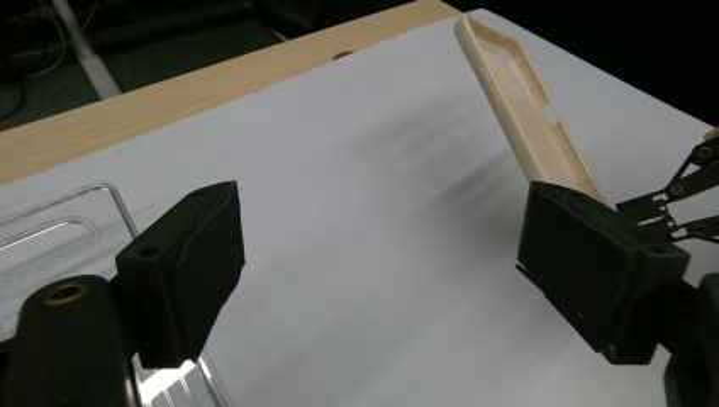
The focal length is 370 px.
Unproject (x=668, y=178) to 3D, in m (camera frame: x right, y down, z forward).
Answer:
(0.310, -0.025, 0.364)

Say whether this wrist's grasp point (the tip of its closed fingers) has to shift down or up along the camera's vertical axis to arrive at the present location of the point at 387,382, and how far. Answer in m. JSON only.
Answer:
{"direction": "down", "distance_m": 0.109}

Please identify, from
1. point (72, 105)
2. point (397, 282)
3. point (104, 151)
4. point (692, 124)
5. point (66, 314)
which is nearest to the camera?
point (66, 314)

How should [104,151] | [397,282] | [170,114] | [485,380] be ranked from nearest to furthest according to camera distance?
[485,380], [397,282], [104,151], [170,114]

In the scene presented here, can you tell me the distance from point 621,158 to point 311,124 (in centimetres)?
32.0

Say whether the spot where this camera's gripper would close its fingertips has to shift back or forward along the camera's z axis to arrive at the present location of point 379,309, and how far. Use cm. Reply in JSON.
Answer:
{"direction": "forward", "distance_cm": 14.4}

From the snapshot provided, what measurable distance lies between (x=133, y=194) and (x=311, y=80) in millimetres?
215

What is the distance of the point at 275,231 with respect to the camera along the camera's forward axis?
0.286 m

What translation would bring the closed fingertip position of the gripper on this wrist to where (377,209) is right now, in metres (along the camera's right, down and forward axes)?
(0.006, 0.003, 0.197)

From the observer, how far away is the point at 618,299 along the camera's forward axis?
0.232ft

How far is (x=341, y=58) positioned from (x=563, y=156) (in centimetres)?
27.6

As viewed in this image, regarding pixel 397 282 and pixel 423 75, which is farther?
pixel 423 75

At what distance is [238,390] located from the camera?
217mm

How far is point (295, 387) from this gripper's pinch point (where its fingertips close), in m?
0.161

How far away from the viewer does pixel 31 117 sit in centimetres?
119.1

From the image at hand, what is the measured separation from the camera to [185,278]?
2.78 inches

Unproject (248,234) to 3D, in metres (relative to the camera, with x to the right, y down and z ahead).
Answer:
(-0.084, 0.024, 0.282)

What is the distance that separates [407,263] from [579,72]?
37.9cm

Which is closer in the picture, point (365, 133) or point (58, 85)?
point (365, 133)

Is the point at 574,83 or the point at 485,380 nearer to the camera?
the point at 485,380

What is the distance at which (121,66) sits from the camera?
1.399 metres

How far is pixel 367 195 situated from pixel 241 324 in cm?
14.2

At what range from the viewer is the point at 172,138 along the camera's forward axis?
0.336 metres

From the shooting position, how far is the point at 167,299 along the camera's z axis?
67 mm

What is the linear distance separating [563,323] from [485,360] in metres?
0.069

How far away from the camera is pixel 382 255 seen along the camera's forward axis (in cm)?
28.3

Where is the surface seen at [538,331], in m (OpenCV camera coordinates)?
(0.126, 0.090, 0.257)
